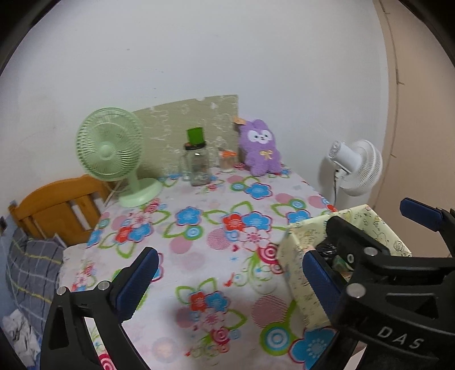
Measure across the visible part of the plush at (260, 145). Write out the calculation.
Physical size ≈ 12.2 cm
Opposite edges: (243, 151), (275, 141)
Size in the image = √((275 - 243)² + (151 - 141)²) = 34 px
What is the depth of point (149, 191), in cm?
54.6
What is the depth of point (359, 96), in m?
0.65
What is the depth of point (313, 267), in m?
0.09
